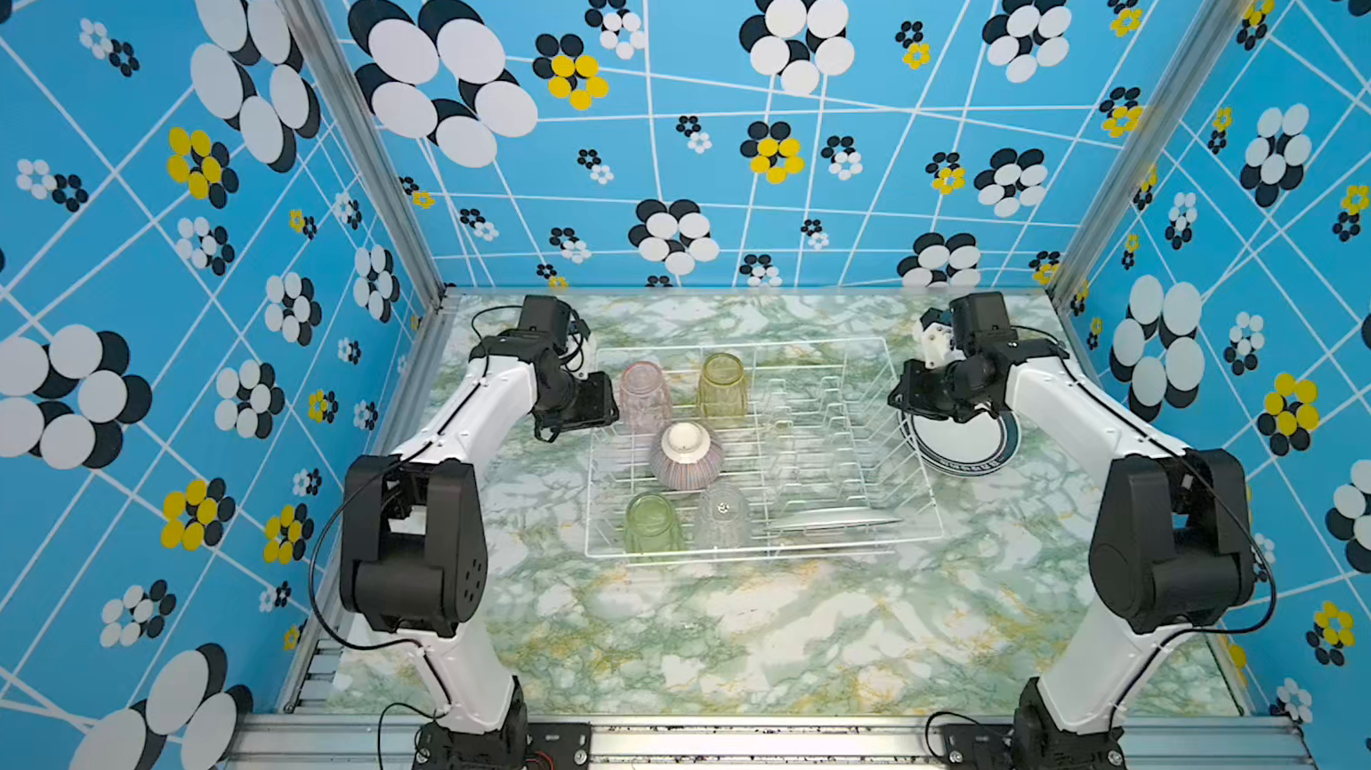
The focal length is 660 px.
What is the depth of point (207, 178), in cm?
71.6
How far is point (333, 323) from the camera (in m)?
0.954
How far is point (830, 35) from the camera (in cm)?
91.2
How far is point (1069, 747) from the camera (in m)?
0.644
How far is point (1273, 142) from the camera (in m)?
0.802
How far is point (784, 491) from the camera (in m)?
0.962
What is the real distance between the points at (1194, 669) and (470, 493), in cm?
89.2
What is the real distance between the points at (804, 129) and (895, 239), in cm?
29.4
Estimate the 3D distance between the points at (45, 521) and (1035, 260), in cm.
175.3
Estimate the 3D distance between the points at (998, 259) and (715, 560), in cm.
76.6
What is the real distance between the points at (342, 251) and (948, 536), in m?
1.005
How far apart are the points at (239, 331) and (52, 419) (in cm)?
23.2
